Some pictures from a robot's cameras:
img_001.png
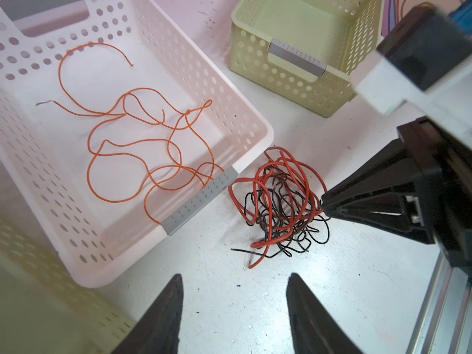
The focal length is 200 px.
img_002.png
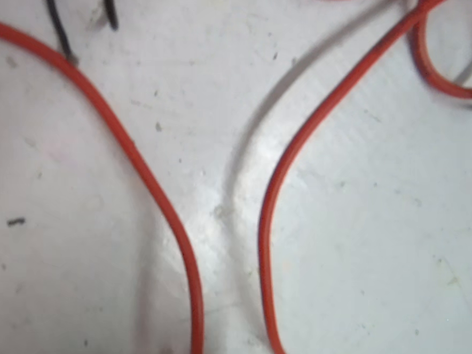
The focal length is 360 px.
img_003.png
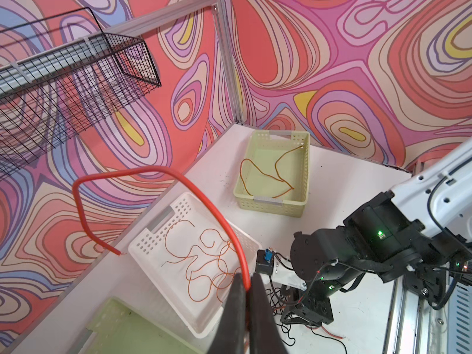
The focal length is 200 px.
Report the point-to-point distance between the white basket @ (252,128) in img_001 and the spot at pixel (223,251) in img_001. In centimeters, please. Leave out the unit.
14.2
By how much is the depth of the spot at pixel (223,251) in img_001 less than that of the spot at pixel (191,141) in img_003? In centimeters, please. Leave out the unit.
57.7
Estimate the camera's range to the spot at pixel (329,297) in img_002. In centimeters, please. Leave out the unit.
12.4
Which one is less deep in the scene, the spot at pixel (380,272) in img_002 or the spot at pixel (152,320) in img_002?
spot at pixel (152,320) in img_002
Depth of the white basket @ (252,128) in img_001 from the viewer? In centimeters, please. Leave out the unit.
23.3
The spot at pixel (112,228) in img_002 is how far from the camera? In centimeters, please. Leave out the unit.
9.1
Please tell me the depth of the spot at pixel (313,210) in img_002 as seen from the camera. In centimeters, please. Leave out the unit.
11.7
